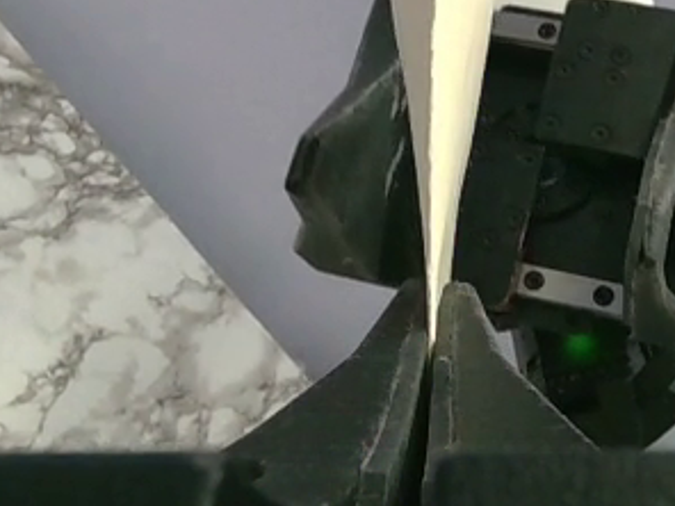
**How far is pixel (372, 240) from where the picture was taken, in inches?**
The camera is 9.0 inches from pixel (372, 240).

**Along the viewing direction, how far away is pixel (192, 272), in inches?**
31.4 inches.

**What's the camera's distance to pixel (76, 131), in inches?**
Looks like 30.8 inches.

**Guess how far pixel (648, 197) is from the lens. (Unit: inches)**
The camera is 6.7 inches from pixel (648, 197).

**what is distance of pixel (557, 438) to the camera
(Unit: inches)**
It's about 3.2 inches away.

